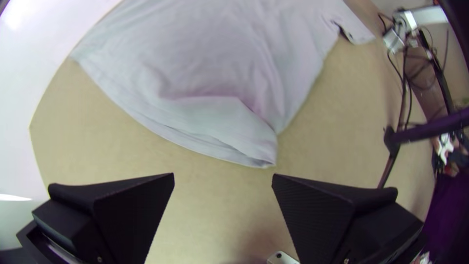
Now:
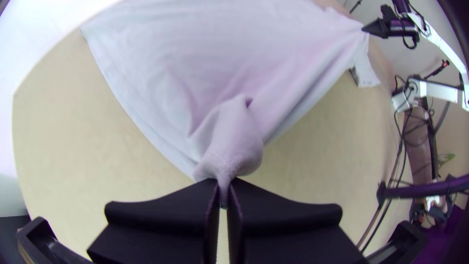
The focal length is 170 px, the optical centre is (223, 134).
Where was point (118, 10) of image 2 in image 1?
[98, 29]
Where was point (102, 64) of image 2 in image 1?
[95, 76]
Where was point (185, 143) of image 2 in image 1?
[165, 116]
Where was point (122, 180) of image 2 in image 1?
[123, 160]
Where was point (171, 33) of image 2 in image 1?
[143, 35]
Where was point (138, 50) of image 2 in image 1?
[120, 56]
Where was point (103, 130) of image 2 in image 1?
[104, 125]
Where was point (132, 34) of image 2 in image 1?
[113, 46]
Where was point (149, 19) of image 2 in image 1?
[124, 29]
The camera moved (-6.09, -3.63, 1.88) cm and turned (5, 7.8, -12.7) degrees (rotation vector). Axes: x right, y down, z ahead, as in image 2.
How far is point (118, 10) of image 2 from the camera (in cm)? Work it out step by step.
Same point in image 1: (98, 29)
Lens distortion: too large to triangulate
Estimated depth ≈ 24.7 cm
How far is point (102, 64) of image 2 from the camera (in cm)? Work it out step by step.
Same point in image 1: (95, 76)
Lens distortion: too large to triangulate
Estimated depth ≈ 20.9 cm
